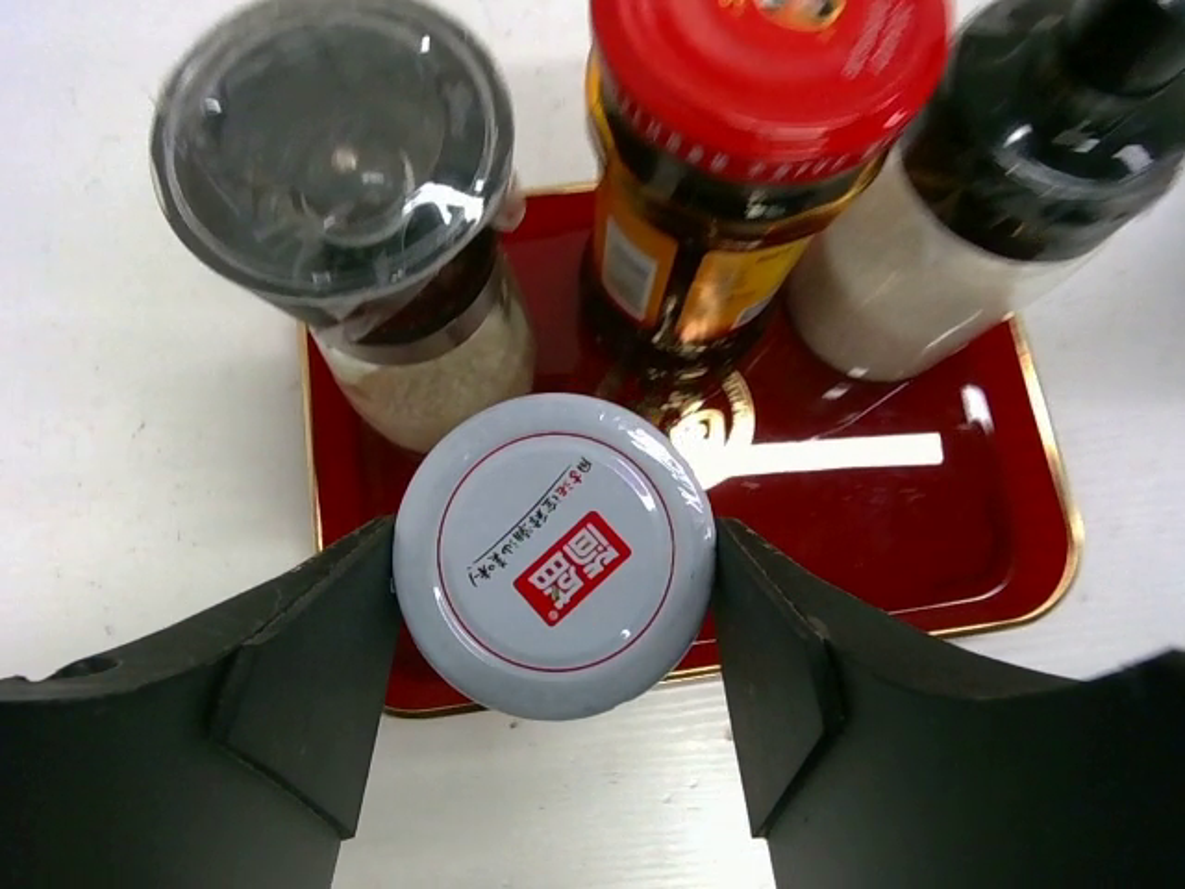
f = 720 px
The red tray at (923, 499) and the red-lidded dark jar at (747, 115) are 17.0 centimetres apart.
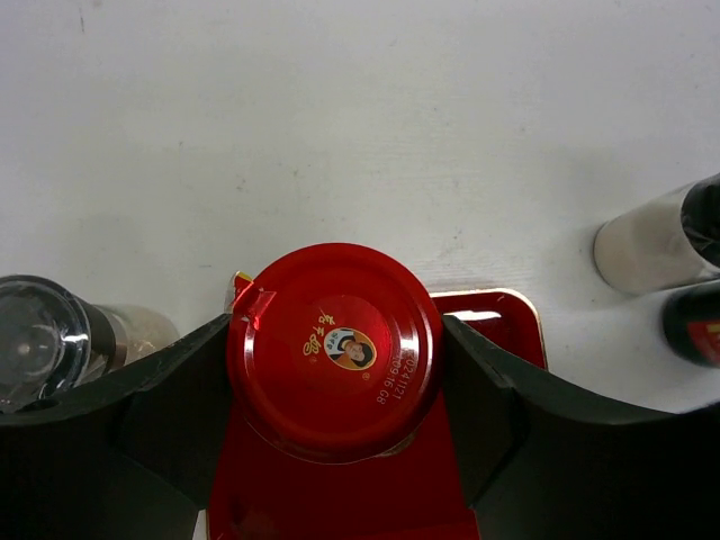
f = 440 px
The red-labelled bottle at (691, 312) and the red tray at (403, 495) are 24.7 centimetres apart.
